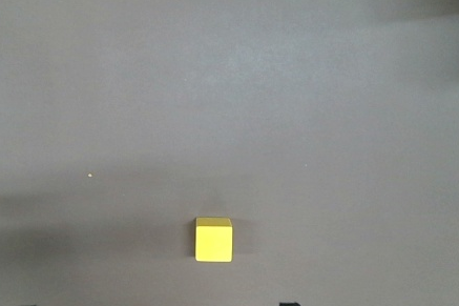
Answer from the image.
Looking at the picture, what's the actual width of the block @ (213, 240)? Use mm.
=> 51
